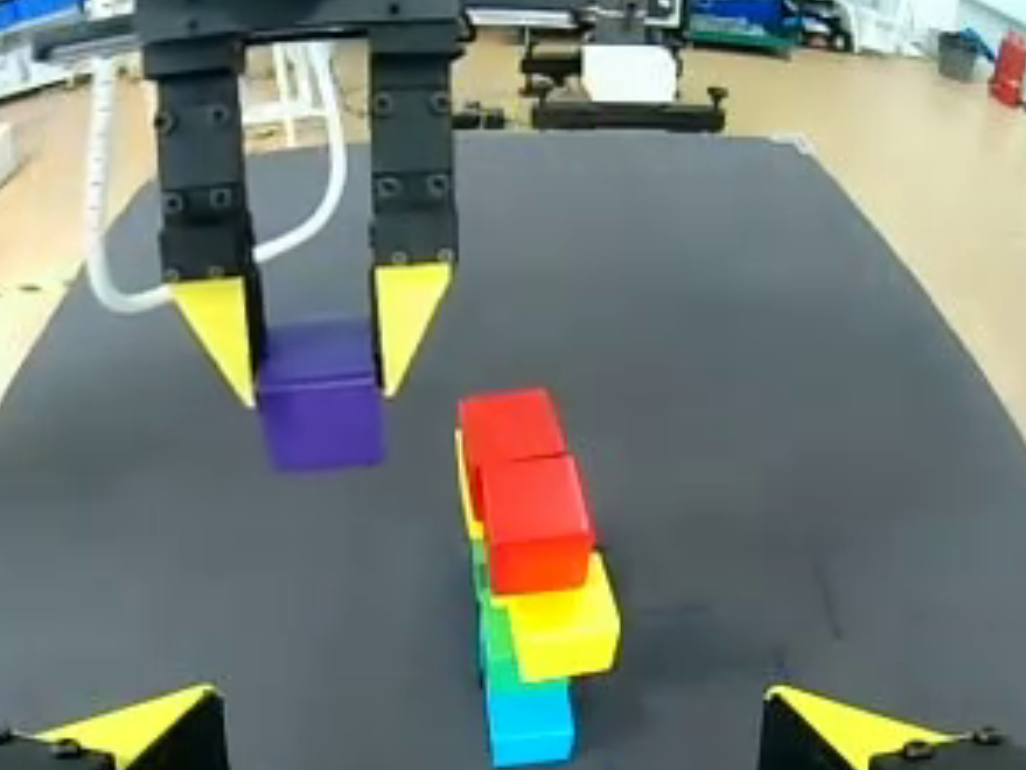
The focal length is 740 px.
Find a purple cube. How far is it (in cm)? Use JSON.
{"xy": [313, 379], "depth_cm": 17.9}
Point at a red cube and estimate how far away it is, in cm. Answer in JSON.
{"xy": [541, 519], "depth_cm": 21.4}
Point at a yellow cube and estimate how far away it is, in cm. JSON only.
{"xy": [562, 631], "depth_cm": 22.1}
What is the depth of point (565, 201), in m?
0.592
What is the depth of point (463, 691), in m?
0.296
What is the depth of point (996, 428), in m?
0.402
